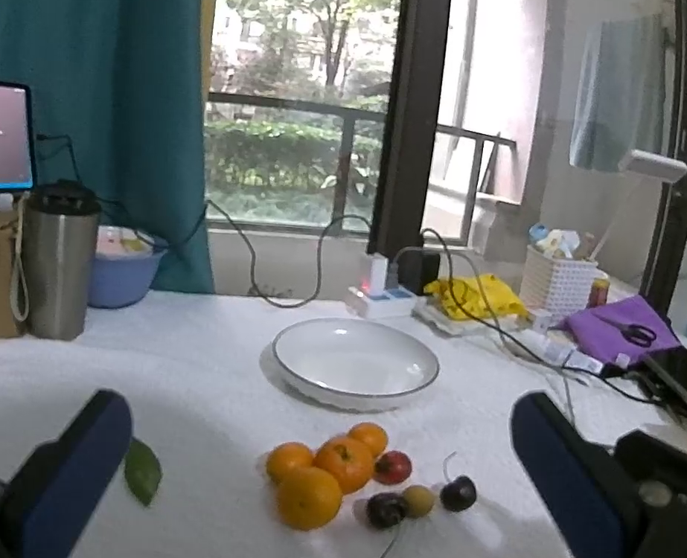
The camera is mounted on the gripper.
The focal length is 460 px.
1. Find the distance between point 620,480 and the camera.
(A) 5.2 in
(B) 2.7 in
B
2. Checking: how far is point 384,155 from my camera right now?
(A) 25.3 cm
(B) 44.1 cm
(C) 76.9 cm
C
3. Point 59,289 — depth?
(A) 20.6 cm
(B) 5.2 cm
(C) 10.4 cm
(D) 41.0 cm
D
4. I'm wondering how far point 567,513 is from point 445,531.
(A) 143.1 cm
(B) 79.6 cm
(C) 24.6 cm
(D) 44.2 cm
C
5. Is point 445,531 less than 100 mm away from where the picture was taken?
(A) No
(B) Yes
A
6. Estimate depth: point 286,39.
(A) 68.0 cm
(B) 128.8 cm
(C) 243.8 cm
A
